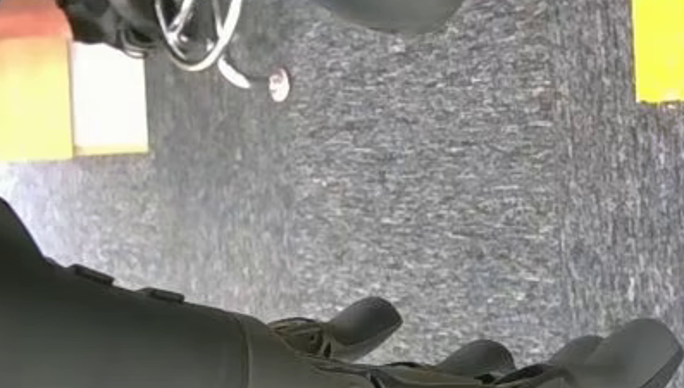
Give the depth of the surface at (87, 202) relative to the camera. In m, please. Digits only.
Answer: 2.02
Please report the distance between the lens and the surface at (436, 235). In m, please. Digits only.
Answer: 0.91
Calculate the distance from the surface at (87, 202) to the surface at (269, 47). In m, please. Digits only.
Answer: 1.00
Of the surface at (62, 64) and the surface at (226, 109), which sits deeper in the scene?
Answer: surface at (62, 64)
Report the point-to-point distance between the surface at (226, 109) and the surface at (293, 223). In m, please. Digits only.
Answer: 0.28
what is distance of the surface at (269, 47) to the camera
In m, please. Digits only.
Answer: 1.21
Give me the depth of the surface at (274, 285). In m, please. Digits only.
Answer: 1.25
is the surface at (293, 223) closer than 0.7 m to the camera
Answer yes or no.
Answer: No.
